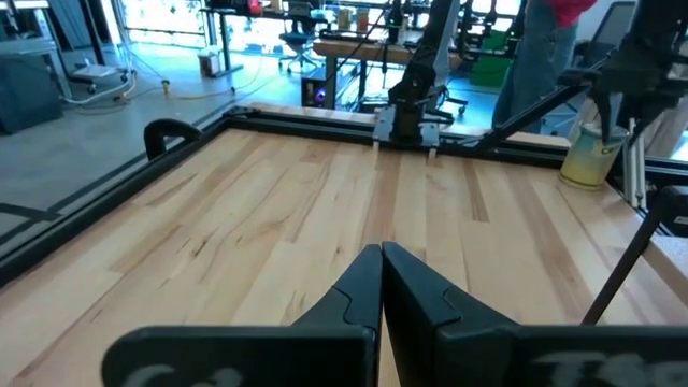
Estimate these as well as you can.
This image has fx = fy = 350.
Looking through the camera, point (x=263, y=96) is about 3587 mm away.
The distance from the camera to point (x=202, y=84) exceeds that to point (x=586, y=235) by 3416 mm.
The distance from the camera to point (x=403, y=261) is 89 mm.
